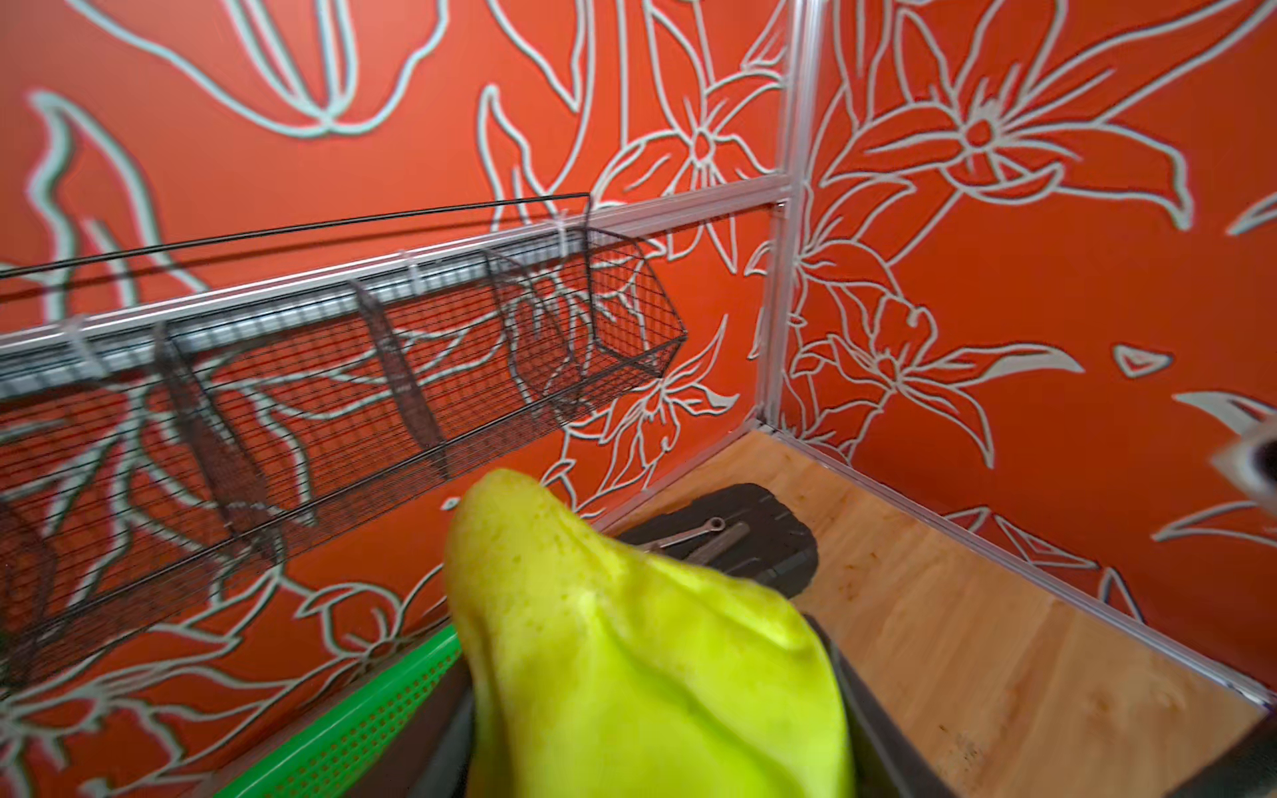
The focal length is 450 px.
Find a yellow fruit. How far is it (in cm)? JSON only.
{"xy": [654, 677], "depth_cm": 6.5}
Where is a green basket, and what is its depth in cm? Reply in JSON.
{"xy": [325, 757], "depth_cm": 35.6}
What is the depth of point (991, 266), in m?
0.54
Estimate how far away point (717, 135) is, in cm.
58.2
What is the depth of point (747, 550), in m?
0.52
